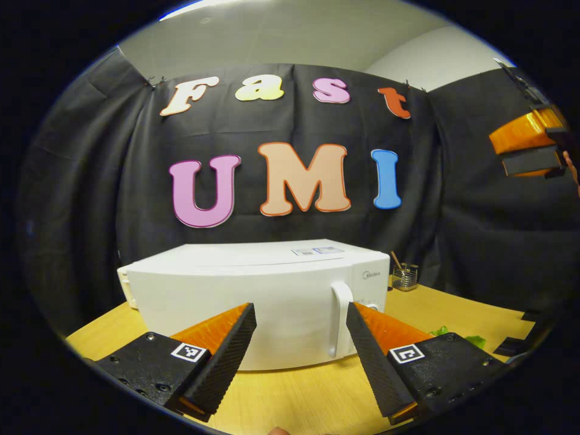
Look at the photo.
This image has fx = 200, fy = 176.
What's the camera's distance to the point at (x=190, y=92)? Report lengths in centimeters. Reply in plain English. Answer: Looking through the camera, the point at (x=190, y=92) is about 72.4 cm away.
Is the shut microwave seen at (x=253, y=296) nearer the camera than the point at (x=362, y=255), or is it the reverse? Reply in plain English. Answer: Of the point at (x=362, y=255) and the shut microwave seen at (x=253, y=296), the one nearer the lens is the shut microwave seen at (x=253, y=296).
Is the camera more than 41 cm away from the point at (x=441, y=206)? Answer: yes
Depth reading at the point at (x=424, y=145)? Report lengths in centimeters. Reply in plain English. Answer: The camera sees the point at (x=424, y=145) at a depth of 75.1 cm.
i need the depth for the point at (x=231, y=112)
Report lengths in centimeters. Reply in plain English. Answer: Along the camera's viewing axis, the point at (x=231, y=112) is 70.7 cm out.
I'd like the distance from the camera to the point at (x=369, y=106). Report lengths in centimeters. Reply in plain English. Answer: Relative to the camera, the point at (x=369, y=106) sits at a depth of 75.6 cm.
